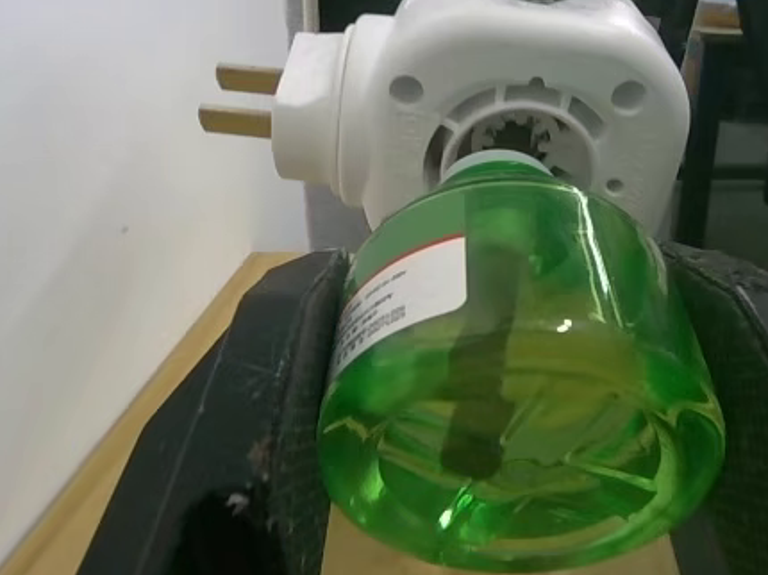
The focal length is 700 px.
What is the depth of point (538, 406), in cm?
7.0
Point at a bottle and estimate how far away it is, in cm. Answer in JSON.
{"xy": [520, 413], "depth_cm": 7.1}
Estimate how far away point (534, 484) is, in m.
0.077
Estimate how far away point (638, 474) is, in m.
0.075
